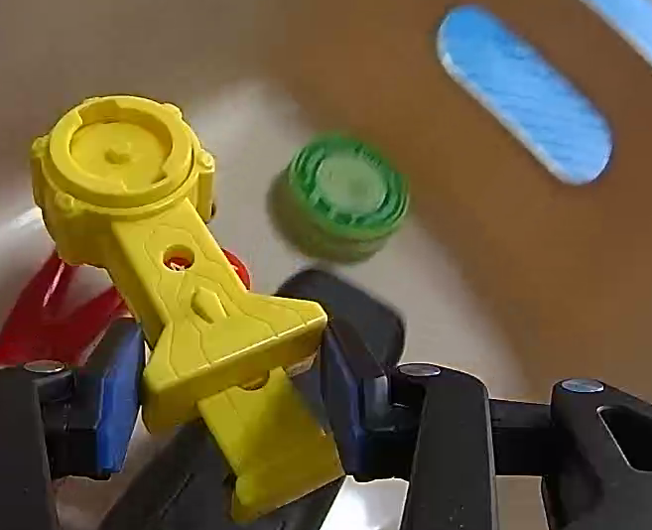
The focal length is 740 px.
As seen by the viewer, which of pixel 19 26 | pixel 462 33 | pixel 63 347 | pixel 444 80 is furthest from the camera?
pixel 462 33

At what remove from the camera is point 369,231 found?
28.5cm

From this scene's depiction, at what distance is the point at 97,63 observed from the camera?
0.226 m

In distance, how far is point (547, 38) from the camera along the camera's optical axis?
24.2 cm

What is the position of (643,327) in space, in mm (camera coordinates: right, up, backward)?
(111, -24, -242)

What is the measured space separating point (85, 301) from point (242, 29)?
11.7cm

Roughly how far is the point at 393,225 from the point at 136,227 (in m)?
0.157

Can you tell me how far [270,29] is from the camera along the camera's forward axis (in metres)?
0.278

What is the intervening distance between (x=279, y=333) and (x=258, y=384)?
0.036 ft

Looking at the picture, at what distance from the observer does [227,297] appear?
141mm

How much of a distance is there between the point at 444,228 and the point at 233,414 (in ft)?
0.617

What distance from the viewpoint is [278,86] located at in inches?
12.05

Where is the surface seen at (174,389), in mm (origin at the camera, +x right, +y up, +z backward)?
(-26, -22, -128)

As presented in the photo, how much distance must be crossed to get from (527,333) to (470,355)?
0.95 inches

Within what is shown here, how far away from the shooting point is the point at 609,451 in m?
0.078

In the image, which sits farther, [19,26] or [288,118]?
[288,118]

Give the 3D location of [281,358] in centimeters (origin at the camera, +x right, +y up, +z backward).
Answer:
(-0.8, -1.7, -13.7)

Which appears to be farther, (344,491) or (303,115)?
(303,115)

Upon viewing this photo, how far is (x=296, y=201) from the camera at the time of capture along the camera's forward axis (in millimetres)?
284

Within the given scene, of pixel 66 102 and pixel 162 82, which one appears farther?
pixel 162 82

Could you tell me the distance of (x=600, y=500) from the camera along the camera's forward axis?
6.9cm

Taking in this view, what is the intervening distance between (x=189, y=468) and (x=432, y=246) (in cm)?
15.8

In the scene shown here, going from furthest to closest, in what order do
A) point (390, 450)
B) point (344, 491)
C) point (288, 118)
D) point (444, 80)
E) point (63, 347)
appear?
1. point (288, 118)
2. point (444, 80)
3. point (344, 491)
4. point (63, 347)
5. point (390, 450)
